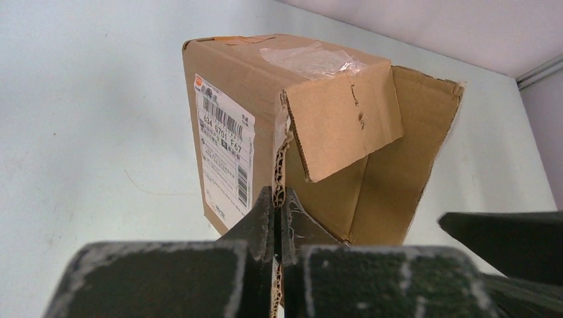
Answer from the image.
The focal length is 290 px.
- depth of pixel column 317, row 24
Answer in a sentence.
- The depth of pixel column 317, row 24 is 57.2 cm.
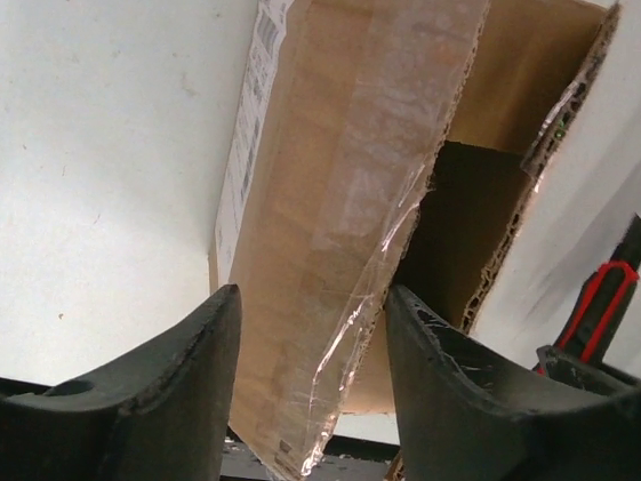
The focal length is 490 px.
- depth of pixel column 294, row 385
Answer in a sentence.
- The depth of pixel column 294, row 385 is 15.5 cm.
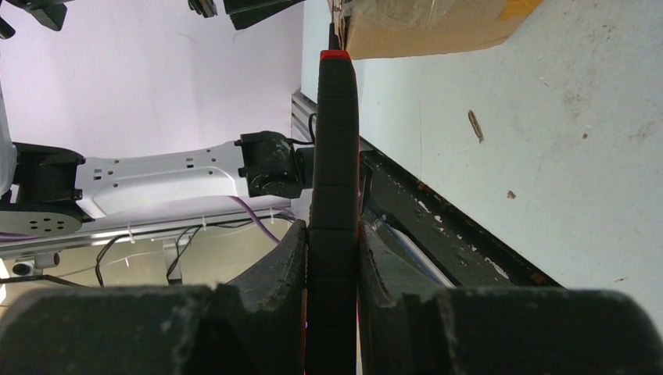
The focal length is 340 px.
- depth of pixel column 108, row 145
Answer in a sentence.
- The depth of pixel column 108, row 145 is 67.6 cm.
